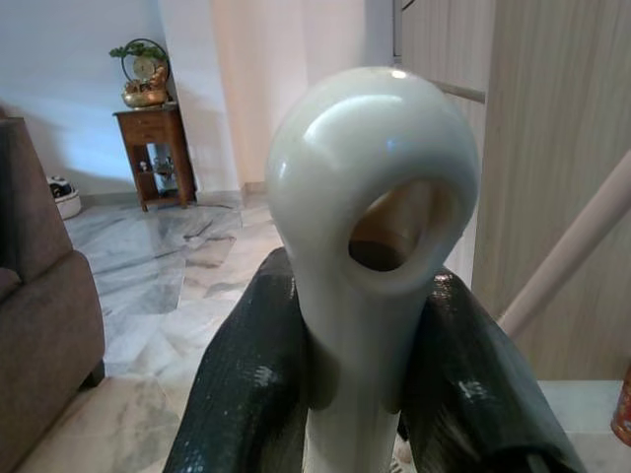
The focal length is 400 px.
Depth comparison of the spot at [609, 318] and the spot at [332, 326]: the farther is the spot at [609, 318].
Along the camera's viewing axis, the spot at [348, 405] is 7.5 centimeters out.
In camera coordinates, the spot at [135, 436] has a depth of 110.0 centimeters.
The distance of the spot at [484, 73] from the spot at [135, 436] is about 128.8 centimeters.
The distance from the camera to the spot at [484, 73] is 90.1 centimeters.
Measured in 3D, the distance from the spot at [609, 318] to the spot at [531, 167] is 48.8 centimeters.
Seen from the camera, the spot at [15, 415] lies at a depth of 90.1 centimeters.
The distance between the lens and the spot at [531, 167] is 90.8 centimeters.
